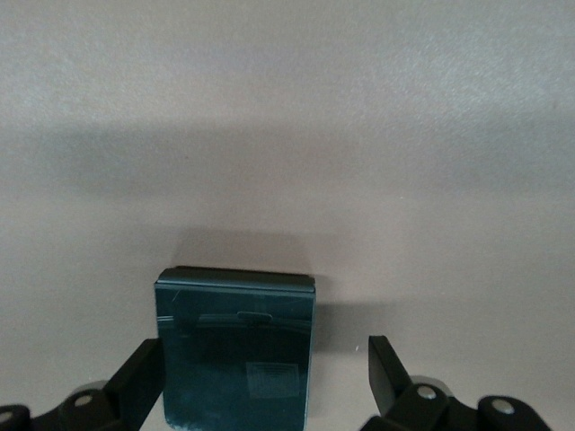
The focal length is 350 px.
What's the depth of the spot at (489, 338) in this frame (cm)? Number only.
Answer:
16.7
Based on this photo, what's the distance between the spot at (375, 36) and the phone at (236, 351) (cm)? Number only.
Answer:
14.6
What's the distance to the phone at (236, 351) from the camera position (cm)? Number only.
Answer:
15.7
If you stretched a string from the spot at (152, 359) straight to the spot at (373, 207), how long would it be (cm)? Number only.
Answer:
11.1
Does the gap between the lens and the spot at (56, 187) exceed 8 centimeters?
Answer:
yes
What is the distance between the camera and the spot at (290, 170) (cm)? Number only.
Answer:
15.1
Range to the spot at (375, 36) (cm)? Number only.
Answer:
13.6
depth of the spot at (137, 294)
Measure in cm. Number only.
Answer:
17.0
